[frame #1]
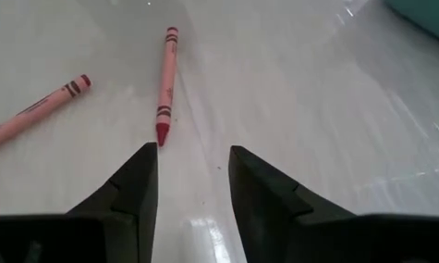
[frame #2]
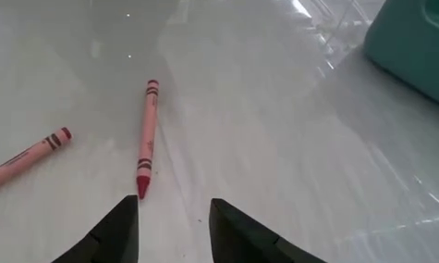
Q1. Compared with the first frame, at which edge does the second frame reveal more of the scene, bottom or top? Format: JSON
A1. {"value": "top"}

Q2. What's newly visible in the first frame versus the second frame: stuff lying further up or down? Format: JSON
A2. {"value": "down"}

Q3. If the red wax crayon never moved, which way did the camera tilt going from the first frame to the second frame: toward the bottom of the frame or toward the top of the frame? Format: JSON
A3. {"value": "toward the top of the frame"}

